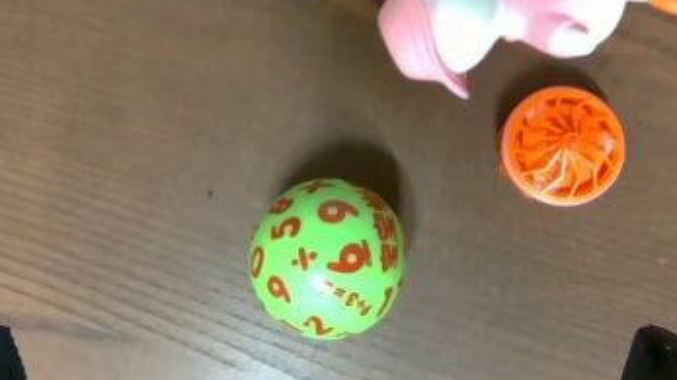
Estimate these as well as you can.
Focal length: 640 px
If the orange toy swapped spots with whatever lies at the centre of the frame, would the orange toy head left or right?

left

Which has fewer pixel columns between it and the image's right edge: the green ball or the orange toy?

the orange toy

